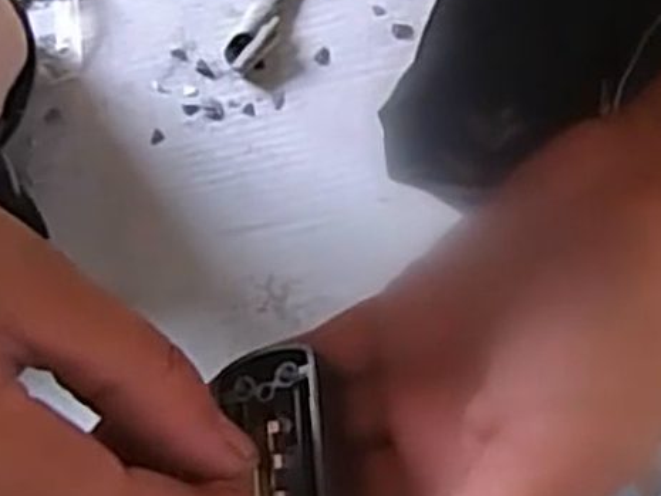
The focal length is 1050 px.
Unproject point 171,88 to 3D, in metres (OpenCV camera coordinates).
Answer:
(-0.084, -0.084, 0.569)

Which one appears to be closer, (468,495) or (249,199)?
(468,495)

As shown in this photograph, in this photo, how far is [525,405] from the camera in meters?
0.20

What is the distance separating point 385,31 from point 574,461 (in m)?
0.41

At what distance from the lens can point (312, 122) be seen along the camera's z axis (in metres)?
0.55

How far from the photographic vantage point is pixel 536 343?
20.7cm

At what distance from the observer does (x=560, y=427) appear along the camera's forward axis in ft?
0.65

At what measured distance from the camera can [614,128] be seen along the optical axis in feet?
0.75

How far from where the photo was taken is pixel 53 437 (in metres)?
0.18

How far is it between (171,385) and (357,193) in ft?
1.04

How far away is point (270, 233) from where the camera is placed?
52.3 cm

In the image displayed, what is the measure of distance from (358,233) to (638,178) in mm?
303

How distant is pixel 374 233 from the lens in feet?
1.68

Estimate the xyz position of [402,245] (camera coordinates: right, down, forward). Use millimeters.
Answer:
(35, -1, 504)

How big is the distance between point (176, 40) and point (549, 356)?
421 millimetres

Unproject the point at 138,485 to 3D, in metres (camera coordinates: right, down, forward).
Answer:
(-0.034, 0.043, 0.187)

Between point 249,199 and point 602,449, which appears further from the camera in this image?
point 249,199

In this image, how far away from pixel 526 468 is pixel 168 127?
0.39 meters

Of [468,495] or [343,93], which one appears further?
[343,93]

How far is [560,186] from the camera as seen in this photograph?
231mm

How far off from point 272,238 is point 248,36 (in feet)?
0.39
